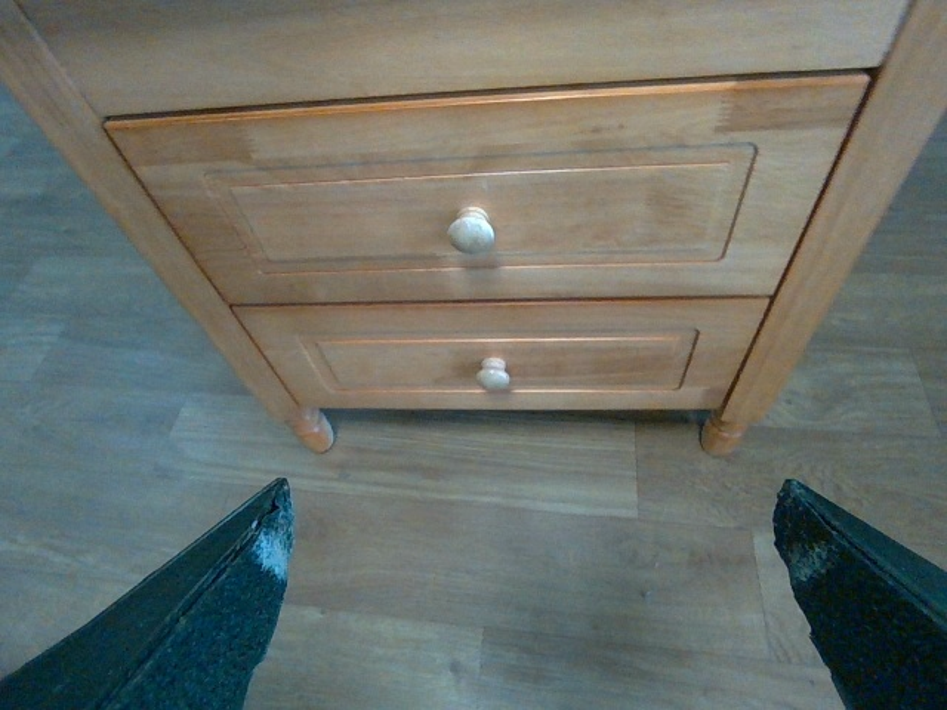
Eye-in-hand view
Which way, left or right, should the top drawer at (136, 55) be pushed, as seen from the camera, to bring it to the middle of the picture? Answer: right
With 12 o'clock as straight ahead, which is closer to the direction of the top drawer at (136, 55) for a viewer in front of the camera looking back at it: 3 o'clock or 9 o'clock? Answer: 3 o'clock
